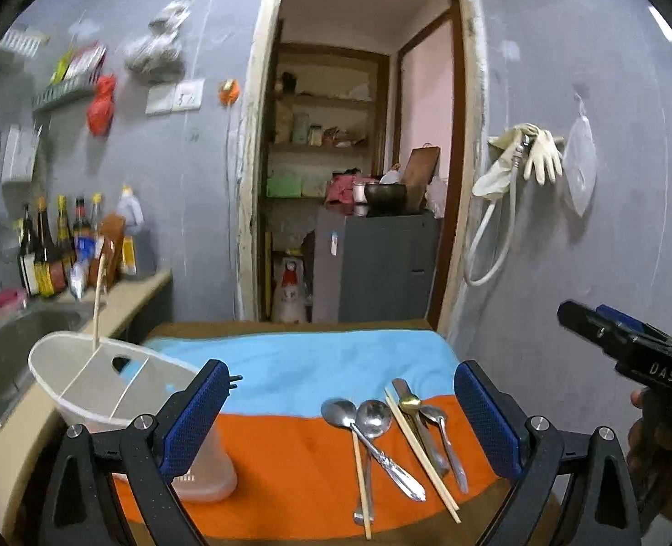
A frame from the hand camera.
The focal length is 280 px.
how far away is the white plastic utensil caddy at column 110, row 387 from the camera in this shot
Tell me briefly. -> Somewhere near 176mm.
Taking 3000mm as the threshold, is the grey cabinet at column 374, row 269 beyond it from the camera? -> no
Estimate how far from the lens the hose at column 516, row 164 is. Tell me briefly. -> Maybe 656mm.
